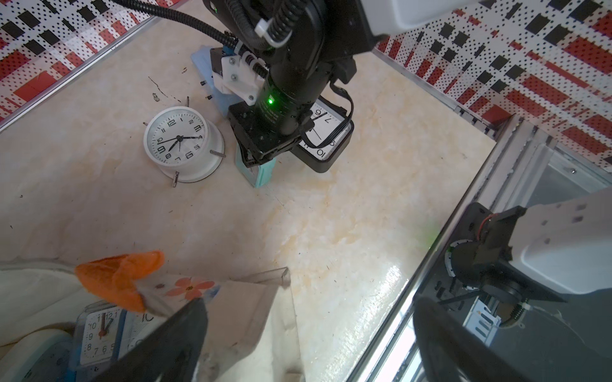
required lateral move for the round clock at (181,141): Left
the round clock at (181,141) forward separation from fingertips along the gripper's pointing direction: 28.6 cm
